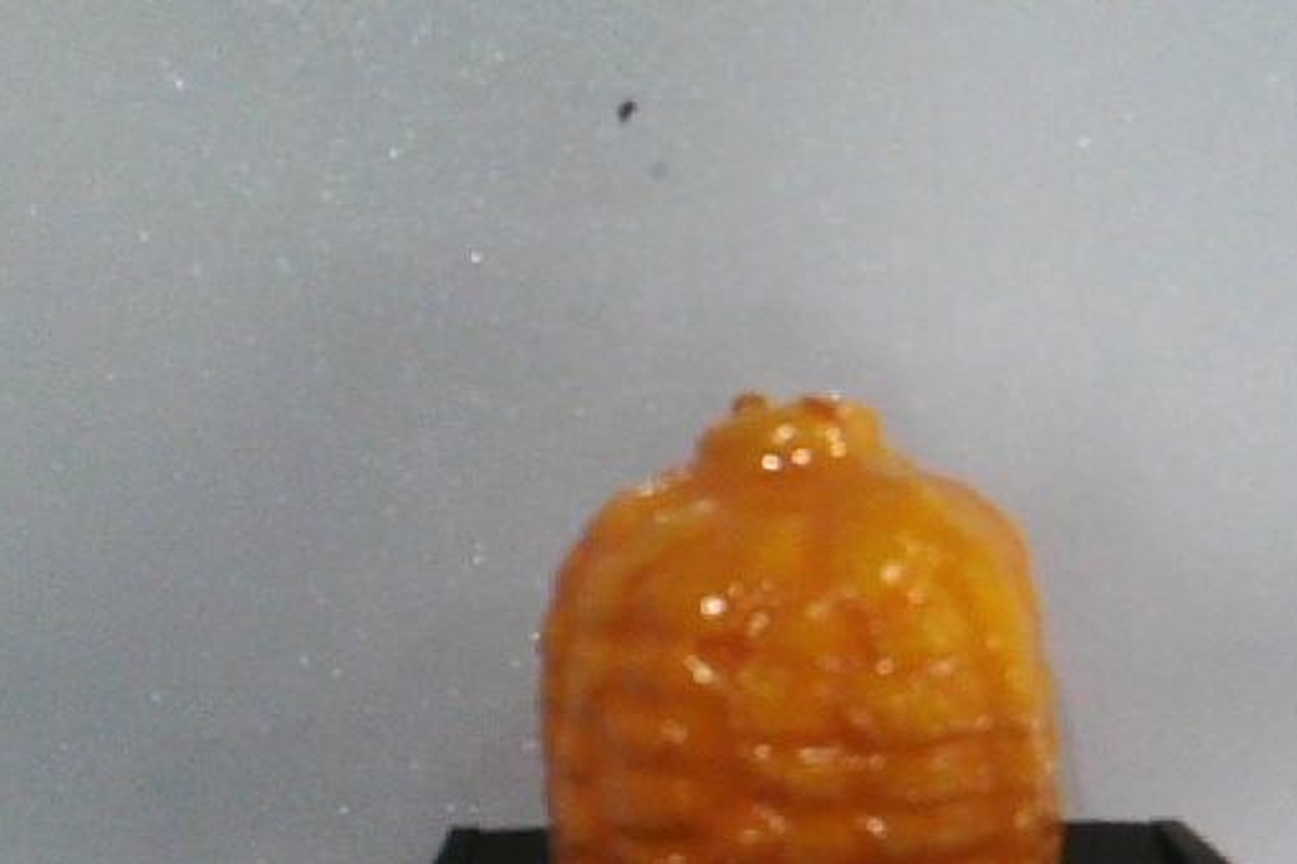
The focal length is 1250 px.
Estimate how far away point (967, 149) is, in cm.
13.1
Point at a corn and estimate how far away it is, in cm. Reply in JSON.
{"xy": [801, 707], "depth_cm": 8.8}
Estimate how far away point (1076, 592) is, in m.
0.14
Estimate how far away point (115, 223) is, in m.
0.13
